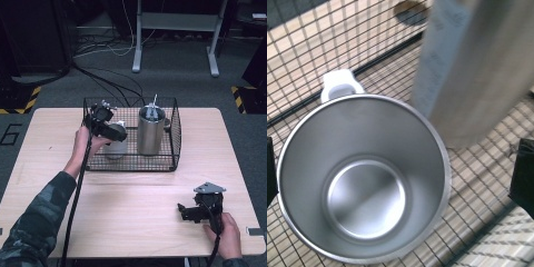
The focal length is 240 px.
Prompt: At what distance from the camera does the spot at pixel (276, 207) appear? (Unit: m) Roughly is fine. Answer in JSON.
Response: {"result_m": 0.21}

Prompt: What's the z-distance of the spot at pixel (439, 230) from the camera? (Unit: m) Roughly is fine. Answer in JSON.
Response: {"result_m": 0.22}

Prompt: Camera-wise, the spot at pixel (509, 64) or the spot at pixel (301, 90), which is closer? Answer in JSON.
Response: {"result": "spot at pixel (509, 64)"}

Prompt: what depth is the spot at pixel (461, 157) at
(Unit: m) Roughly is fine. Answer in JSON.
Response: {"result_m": 0.25}

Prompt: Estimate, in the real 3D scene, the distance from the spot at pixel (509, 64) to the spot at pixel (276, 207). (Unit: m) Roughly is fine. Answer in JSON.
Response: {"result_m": 0.21}

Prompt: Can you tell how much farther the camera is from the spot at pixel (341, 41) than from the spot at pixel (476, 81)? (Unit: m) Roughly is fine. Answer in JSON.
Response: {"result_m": 0.14}

